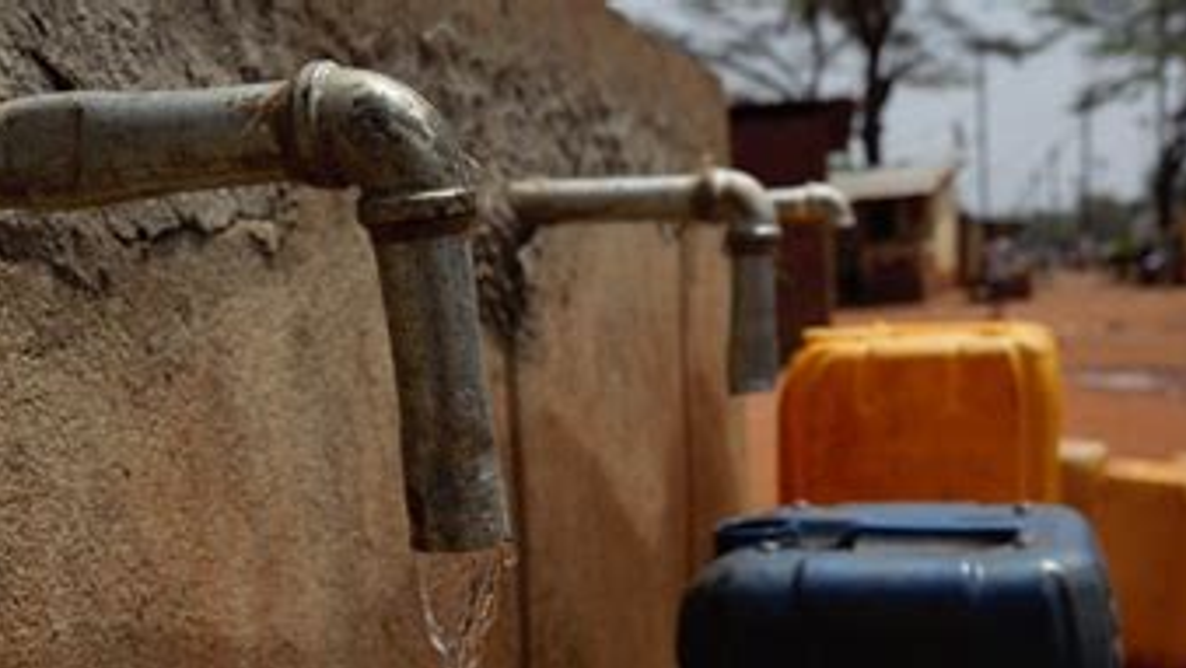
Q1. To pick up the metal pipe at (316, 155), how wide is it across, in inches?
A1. 1.4

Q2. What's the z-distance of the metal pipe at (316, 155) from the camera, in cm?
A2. 73.8

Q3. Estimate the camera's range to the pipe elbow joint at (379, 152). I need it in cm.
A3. 72.8

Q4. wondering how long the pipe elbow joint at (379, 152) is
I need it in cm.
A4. 6.7

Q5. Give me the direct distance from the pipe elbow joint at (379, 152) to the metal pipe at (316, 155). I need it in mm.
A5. 22

